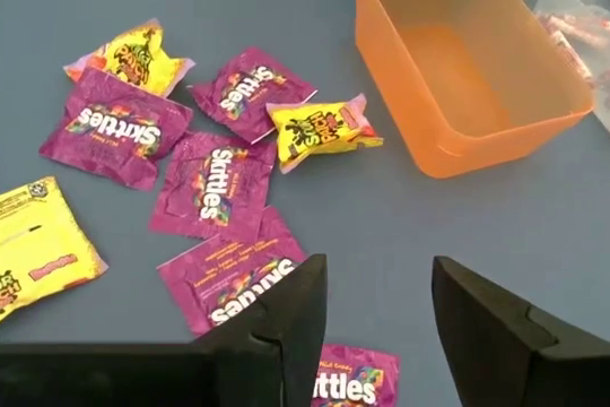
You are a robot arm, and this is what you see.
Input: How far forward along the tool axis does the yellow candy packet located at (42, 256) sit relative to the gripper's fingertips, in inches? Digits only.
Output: 3.6
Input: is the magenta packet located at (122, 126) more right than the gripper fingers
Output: No.
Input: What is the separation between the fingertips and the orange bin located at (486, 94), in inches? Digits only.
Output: 11.1
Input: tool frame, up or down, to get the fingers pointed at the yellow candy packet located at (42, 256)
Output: down
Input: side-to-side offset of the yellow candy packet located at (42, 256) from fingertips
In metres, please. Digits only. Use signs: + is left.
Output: 0.190
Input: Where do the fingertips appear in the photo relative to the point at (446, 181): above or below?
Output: Below.
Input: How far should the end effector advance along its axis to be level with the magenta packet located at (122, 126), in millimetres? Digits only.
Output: 161
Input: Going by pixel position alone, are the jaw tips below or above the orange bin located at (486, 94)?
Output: Below.
